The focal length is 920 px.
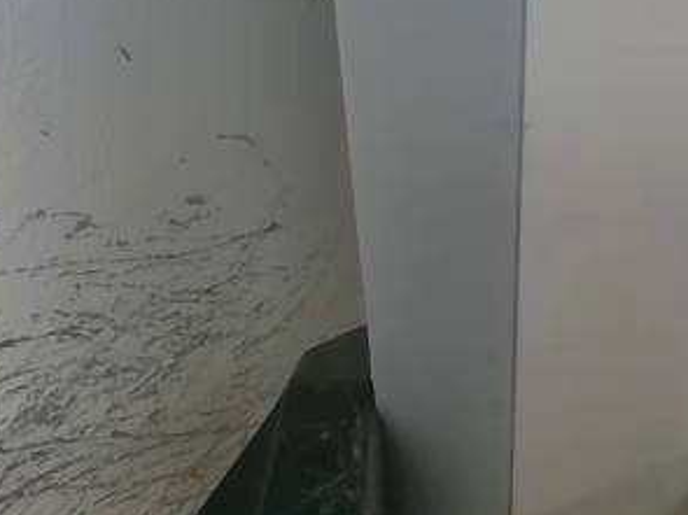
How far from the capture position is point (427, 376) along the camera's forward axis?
0.221 ft

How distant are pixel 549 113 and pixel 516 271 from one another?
11 mm

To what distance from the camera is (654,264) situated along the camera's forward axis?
0.059 m

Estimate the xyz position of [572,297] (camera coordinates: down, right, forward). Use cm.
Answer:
(0.3, 1.5, 6.0)

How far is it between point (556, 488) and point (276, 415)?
0.024 metres

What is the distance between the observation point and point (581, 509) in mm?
68

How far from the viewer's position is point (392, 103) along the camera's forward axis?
0.061 metres

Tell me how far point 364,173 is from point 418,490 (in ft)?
0.088

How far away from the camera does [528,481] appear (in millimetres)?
67

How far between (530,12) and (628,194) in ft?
0.043

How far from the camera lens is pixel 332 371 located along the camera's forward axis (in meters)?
0.083

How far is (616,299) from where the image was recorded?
2.38 inches

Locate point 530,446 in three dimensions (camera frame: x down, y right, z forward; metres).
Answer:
(0.014, 0.014, 0.065)

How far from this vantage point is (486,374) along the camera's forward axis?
6.4cm

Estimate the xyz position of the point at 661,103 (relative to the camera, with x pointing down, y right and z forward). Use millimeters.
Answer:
(-10, 20, 55)

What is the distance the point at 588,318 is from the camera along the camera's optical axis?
6.1 cm
